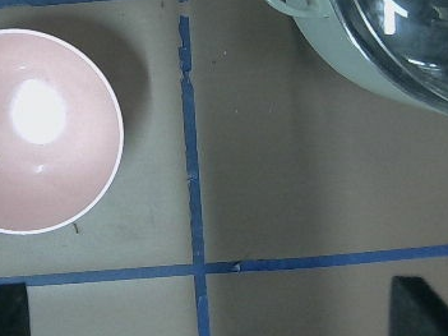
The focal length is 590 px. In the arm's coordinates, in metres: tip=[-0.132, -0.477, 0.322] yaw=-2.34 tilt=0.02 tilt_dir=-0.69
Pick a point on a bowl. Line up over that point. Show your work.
Bowl: at (18, 123)
Where the gripper would land: (178, 116)
Offset right in the image ≈ -0.129 m
Offset up in the image ≈ -0.001 m
Image right, in the arm's axes = (cos(yaw), sin(yaw)) = (cos(-2.34), sin(-2.34)) = (-0.696, -0.718)
Image up, in the arm's axes = (-sin(yaw), cos(yaw)) = (0.718, -0.696)
Move = offset right × image right + offset up × image up = -0.129 × (-0.696, -0.718) + (-0.001) × (0.718, -0.696) = (0.089, 0.093) m
Goal = tip + move = (-0.132, -0.477) + (0.089, 0.093) = (-0.043, -0.384) m
Distance to move = √(0.089² + 0.093²) = 0.129 m
Lined up before moving (within 0.02 m)? 0.129 ≥ 0.02, so no
